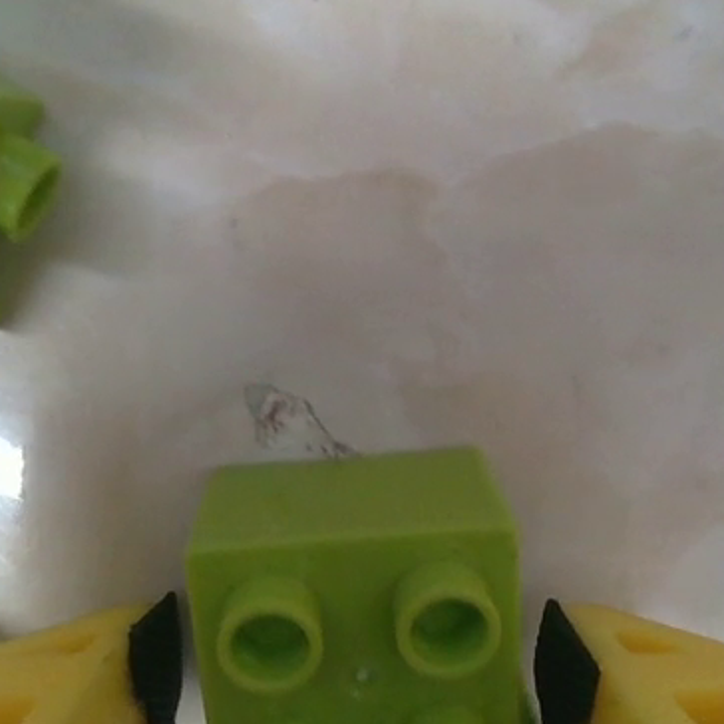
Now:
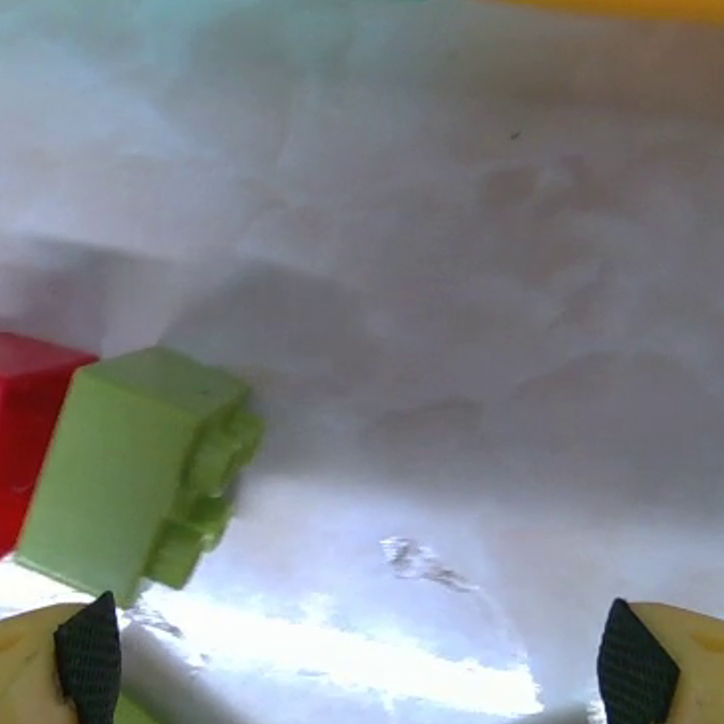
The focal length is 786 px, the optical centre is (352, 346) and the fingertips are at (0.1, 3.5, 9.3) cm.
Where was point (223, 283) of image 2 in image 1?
out of view
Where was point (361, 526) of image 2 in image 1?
[211, 356]
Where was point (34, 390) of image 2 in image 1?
out of view
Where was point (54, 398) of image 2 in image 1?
out of view
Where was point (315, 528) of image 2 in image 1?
[131, 352]
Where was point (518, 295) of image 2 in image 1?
[517, 8]
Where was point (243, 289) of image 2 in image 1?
out of view
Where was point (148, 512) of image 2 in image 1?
out of view
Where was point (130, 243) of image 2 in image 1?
out of view
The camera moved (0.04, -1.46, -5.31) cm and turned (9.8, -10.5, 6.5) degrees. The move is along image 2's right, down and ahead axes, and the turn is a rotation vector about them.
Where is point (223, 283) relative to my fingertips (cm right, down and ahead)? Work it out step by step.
In image 1: out of view, so can't triangulate
Depth ≈ 13.9 cm
Right of the camera = (x - centre x) · depth / focal length = (223 - 352) · 13.9 / 786 = -2.3 cm
Down from the camera = (y - centre y) · depth / focal length = (283 - 346) · 13.9 / 786 = -1.1 cm
From the fingertips = (right, down, depth) - fingertips = (-2.3, -1.1, 13.9) - (0.1, 3.5, 9.3) = (-2.4, -4.6, 4.6) cm
If I closed now, would that point be between the fingertips? no
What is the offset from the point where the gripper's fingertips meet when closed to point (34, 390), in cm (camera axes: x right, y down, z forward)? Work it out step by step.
In image 1: out of view, so can't triangulate
Depth ≈ 12.3 cm
Right of the camera = (x - centre x) · depth / focal length = (34 - 352) · 12.3 / 786 = -5.0 cm
Down from the camera = (y - centre y) · depth / focal length = (390 - 346) · 12.3 / 786 = 0.7 cm
From the fingertips = (right, down, depth) - fingertips = (-5.0, 0.7, 12.3) - (0.1, 3.5, 9.3) = (-5.1, -2.8, 3.0) cm
If I closed now, would that point be between the fingertips? no
